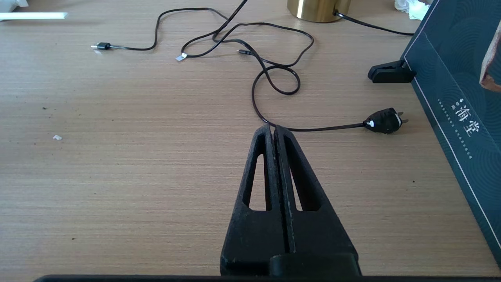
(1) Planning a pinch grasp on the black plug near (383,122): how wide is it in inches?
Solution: 1.3 in
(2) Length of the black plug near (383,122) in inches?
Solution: 1.8 in
